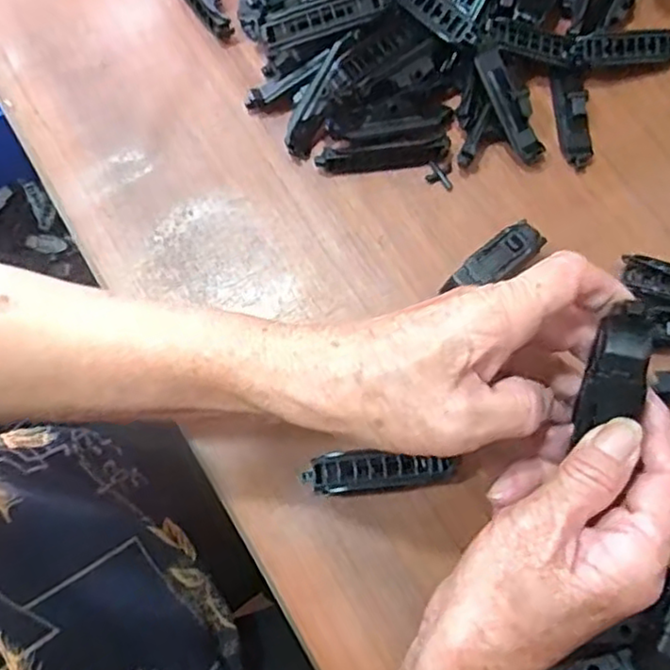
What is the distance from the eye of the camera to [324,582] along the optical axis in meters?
0.35

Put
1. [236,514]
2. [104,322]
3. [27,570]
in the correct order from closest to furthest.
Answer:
[104,322], [27,570], [236,514]

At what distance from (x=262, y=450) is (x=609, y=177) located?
27.3 centimetres

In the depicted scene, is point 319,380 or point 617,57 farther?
point 617,57

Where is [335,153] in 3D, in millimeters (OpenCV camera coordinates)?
(0, -111, 400)

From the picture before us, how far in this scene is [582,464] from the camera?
24.9cm

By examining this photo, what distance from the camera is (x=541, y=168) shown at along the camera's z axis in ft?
1.35

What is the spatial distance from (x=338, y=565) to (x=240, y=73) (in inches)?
12.32

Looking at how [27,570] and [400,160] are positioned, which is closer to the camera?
[27,570]

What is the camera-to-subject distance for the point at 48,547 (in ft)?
1.14

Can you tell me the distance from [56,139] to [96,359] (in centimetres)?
22.8

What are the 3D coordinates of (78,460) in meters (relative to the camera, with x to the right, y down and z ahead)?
(-0.169, 0.083, 0.447)

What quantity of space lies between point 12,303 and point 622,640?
31.5 centimetres

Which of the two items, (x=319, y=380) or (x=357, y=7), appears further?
(x=357, y=7)

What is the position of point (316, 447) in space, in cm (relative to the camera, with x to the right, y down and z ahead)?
(-1.0, 6.2, 36.6)

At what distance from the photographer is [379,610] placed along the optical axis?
350 millimetres

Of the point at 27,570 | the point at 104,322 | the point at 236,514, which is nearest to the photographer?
the point at 104,322

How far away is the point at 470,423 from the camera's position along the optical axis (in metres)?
0.24

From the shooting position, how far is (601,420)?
0.26 metres

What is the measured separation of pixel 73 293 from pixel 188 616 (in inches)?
8.90

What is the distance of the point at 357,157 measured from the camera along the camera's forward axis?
0.41 m

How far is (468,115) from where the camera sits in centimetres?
40.8

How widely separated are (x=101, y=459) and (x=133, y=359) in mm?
241
